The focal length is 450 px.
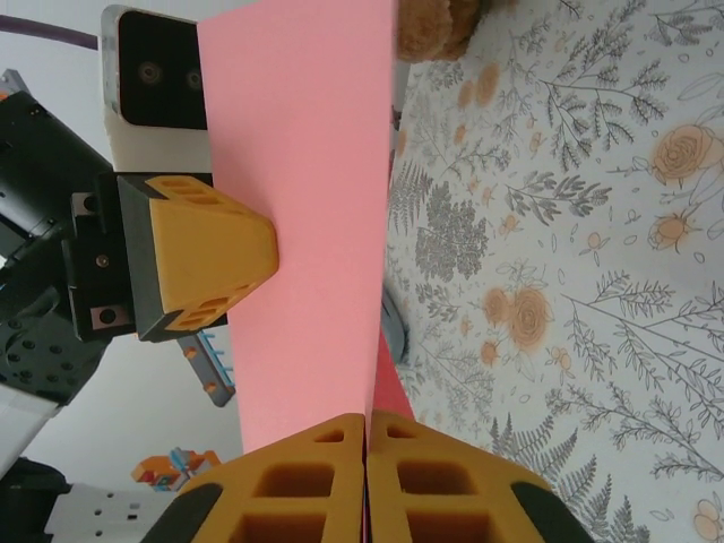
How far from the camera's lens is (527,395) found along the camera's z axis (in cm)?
31.2

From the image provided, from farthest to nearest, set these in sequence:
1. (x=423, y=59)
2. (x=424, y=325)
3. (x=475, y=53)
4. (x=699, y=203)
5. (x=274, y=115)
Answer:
1. (x=424, y=325)
2. (x=475, y=53)
3. (x=423, y=59)
4. (x=699, y=203)
5. (x=274, y=115)

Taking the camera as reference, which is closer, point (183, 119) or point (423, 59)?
point (183, 119)

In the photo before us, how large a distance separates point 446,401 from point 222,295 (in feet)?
1.101

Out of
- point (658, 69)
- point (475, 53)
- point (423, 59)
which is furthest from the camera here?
point (475, 53)

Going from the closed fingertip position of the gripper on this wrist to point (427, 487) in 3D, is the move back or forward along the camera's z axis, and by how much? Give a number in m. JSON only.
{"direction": "back", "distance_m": 0.019}

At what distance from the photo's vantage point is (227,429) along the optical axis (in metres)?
0.782

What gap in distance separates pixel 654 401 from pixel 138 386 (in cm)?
74.6

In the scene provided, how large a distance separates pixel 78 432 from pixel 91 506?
392 millimetres

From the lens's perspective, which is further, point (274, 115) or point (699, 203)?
point (699, 203)

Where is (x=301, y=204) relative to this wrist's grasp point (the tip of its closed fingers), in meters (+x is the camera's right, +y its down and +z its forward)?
(-0.018, -0.053, 0.036)

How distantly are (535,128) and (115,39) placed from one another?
278 millimetres

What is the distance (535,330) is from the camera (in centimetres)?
31.1

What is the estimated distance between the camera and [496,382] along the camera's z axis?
35.1 cm

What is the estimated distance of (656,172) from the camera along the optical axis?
23.1 centimetres

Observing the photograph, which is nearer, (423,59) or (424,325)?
(423,59)

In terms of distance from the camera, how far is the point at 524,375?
31.8 cm

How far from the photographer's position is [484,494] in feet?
0.201

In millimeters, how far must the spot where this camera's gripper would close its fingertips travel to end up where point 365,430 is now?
13

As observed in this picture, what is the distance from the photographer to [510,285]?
34.5 cm

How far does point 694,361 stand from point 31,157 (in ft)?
1.061

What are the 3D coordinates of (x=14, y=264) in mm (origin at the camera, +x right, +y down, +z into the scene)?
(-180, -3, 228)

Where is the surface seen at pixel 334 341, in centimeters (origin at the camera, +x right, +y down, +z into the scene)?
(-0.9, 2.1, 13.2)

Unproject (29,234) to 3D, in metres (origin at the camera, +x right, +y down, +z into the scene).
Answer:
(-0.171, -0.018, 0.227)

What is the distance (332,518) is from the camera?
5.7cm

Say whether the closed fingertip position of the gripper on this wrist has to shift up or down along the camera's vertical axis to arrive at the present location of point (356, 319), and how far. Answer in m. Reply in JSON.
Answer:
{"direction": "up", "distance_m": 0.021}

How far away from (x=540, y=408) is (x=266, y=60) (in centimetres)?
27.3
